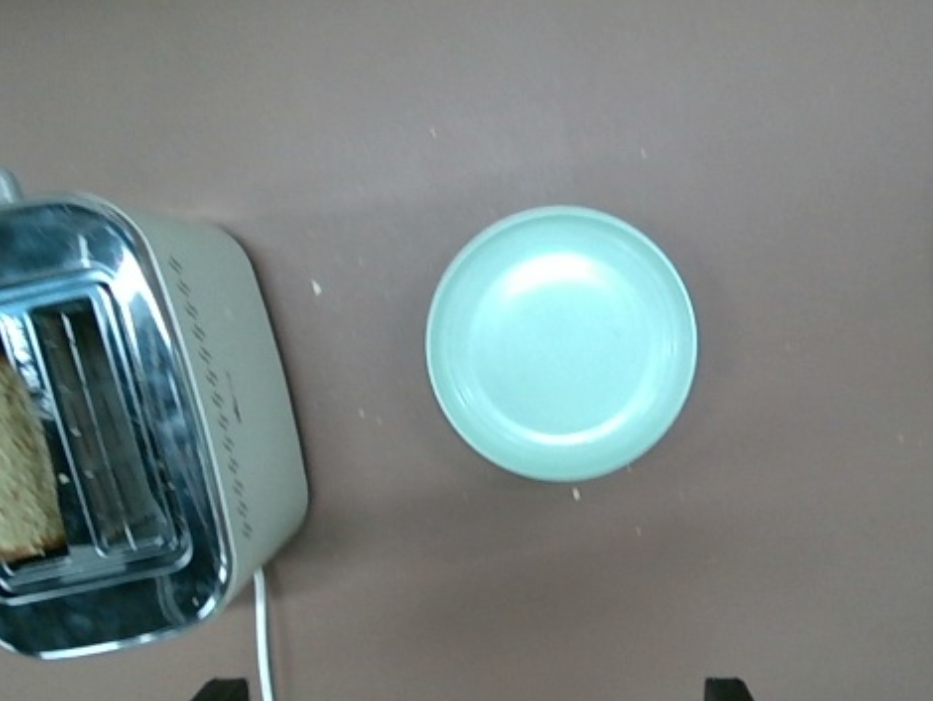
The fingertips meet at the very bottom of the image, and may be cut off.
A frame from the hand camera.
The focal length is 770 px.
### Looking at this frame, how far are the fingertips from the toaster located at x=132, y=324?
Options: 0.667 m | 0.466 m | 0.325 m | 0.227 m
0.325 m

